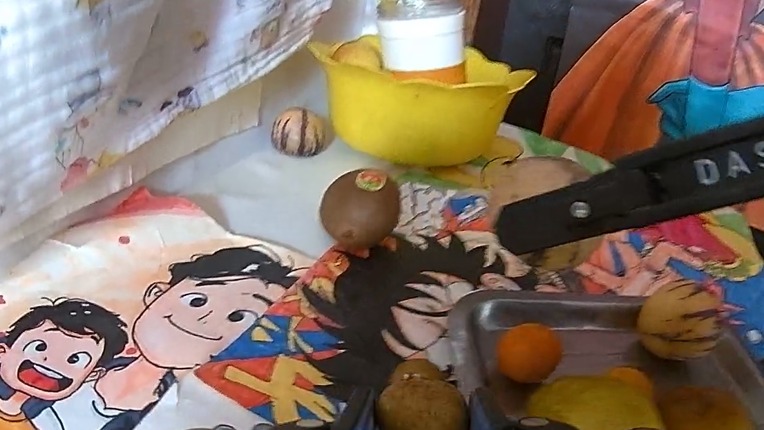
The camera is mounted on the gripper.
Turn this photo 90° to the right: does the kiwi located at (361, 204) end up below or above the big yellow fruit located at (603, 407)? Above.
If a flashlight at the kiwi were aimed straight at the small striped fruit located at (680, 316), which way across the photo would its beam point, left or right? Right.
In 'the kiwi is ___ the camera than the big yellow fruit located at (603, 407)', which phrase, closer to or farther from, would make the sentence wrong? Closer to.
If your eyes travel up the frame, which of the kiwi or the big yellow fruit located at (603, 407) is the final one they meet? The kiwi.
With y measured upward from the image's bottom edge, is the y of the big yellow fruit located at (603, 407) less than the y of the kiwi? Yes.
